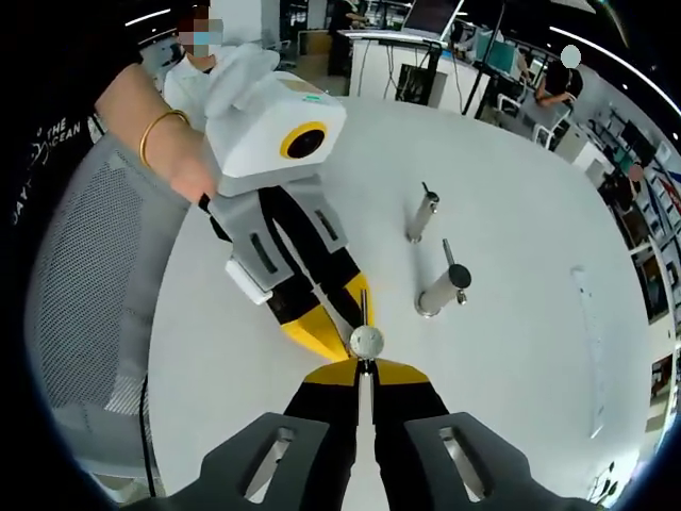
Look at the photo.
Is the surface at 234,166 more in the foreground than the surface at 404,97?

Yes.

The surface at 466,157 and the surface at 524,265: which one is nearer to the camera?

surface at 524,265

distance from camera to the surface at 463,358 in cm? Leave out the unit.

17.3

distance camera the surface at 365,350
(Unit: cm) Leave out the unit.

11.9

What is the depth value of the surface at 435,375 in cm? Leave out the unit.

16.5

